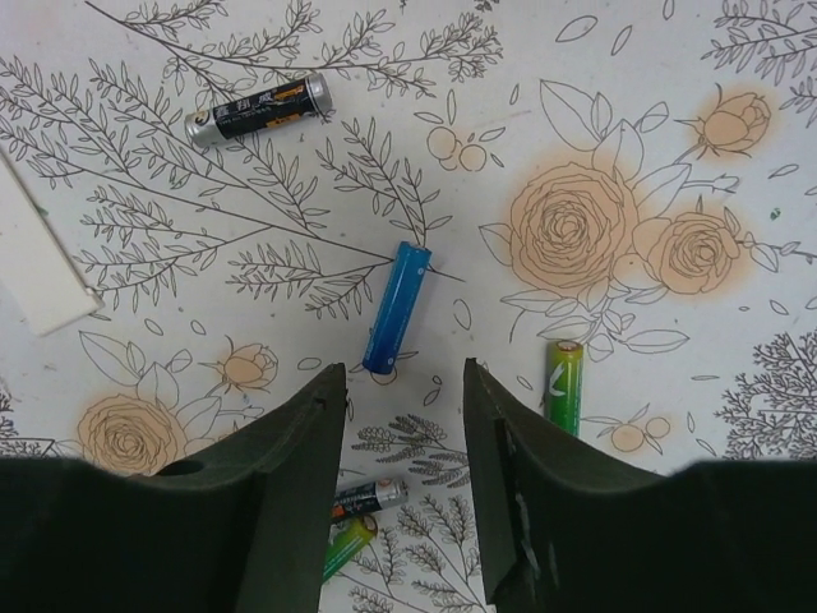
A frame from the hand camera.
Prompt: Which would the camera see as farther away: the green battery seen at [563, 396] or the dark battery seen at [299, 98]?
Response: the green battery

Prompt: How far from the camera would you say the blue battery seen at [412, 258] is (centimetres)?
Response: Approximately 15.4 cm.

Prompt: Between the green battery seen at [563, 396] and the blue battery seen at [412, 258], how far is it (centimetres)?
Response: Approximately 6.7 cm.

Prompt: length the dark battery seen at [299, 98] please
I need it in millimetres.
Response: Maybe 43 mm.

